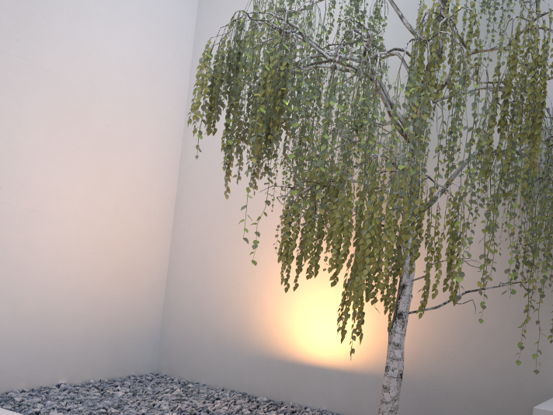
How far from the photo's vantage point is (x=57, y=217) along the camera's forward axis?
4.67 metres

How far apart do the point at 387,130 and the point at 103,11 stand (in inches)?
82.0

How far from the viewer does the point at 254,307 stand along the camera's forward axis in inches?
189

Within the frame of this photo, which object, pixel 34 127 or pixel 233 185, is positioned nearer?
pixel 34 127

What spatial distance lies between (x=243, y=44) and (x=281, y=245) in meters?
0.95

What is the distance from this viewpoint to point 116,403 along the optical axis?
13.8 ft

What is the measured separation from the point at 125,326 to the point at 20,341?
2.54 ft

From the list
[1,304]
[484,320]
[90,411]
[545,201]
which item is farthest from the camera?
[1,304]

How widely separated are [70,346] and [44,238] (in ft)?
2.48

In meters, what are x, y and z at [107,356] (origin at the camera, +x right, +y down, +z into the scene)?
(-1.18, 1.08, 4.98)

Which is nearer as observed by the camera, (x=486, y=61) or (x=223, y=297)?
(x=486, y=61)

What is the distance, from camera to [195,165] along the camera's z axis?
5336 mm

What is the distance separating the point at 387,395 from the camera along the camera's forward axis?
339cm

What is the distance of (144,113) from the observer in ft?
17.0

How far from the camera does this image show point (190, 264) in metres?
5.24

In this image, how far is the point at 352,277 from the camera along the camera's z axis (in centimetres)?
263

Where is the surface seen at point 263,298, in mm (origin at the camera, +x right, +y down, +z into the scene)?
(-83, 655, 4759)

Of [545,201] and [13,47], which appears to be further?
[13,47]

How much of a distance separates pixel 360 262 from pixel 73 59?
305 centimetres

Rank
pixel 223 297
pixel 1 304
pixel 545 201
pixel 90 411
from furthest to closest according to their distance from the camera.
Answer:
pixel 223 297 > pixel 1 304 > pixel 90 411 > pixel 545 201

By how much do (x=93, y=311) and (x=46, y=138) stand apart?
1194 mm

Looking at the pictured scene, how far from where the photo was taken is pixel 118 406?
4.19 m

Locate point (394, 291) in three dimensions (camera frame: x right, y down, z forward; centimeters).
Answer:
(48, 34, 263)
